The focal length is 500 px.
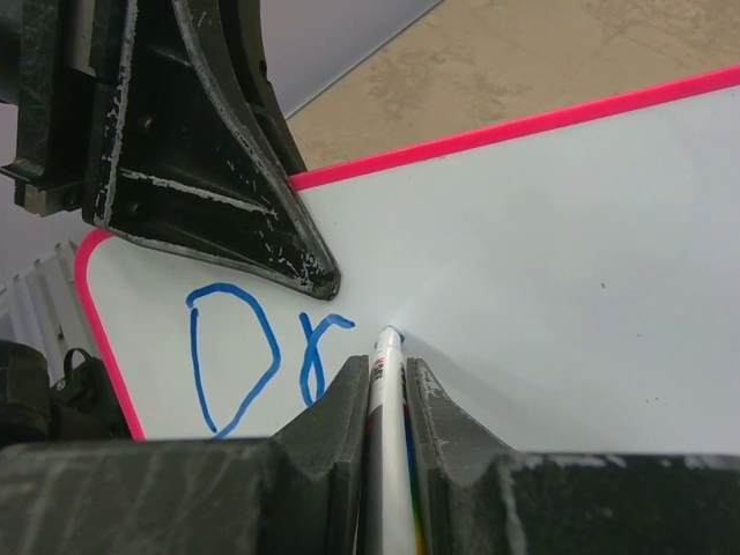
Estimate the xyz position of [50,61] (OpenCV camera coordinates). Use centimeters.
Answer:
(-8.7, -5.9, 14.0)

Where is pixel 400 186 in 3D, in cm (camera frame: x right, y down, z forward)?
(1.1, -3.1, 17.0)

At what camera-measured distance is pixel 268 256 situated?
0.573ft

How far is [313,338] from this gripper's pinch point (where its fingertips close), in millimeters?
52

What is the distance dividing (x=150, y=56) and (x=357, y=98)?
1.548ft

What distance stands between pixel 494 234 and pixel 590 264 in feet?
0.106

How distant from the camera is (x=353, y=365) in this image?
0.430ft

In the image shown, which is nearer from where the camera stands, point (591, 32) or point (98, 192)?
point (98, 192)

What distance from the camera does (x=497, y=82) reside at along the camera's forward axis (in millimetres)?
523

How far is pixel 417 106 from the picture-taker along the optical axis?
0.548m

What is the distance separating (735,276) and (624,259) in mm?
32

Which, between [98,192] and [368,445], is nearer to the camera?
[368,445]

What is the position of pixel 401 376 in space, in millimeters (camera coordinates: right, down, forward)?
(8, 25, 126)

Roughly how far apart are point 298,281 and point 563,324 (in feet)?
0.303

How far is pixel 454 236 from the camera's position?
0.170 meters

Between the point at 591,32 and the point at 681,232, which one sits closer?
the point at 681,232

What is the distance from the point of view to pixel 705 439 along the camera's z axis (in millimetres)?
165

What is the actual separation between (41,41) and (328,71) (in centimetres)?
57.1

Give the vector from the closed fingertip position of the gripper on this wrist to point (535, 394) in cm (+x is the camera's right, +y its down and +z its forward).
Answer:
(5.4, 1.4, 2.8)

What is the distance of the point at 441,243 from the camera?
0.172 meters

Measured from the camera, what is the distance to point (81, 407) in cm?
45.4

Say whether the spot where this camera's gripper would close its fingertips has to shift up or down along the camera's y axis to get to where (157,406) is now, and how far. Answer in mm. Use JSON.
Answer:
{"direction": "down", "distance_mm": 27}

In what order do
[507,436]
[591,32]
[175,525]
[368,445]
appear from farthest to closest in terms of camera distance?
[591,32] > [507,436] > [368,445] > [175,525]

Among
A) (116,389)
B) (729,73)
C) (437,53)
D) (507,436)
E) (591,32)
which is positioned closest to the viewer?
(729,73)

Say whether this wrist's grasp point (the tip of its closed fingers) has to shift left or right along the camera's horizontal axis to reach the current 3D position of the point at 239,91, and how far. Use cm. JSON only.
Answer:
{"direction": "left", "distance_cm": 4.6}

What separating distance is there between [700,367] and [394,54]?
549mm

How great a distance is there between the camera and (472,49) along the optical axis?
56.6 cm
